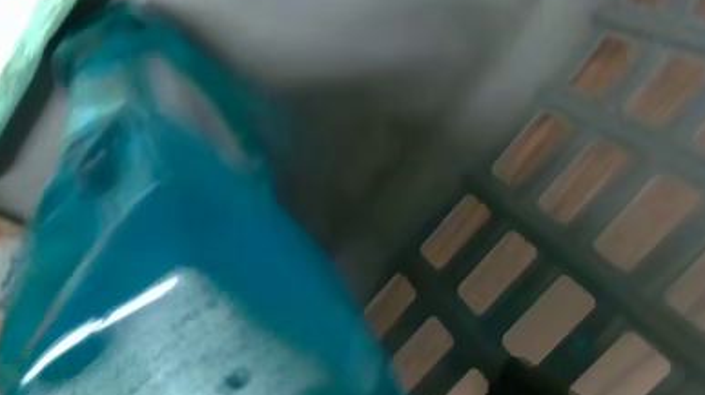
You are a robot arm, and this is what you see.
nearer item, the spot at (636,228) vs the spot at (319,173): the spot at (636,228)
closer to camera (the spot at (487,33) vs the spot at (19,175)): the spot at (19,175)
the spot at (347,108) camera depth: 19.0 cm
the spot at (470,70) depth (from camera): 19.8 cm
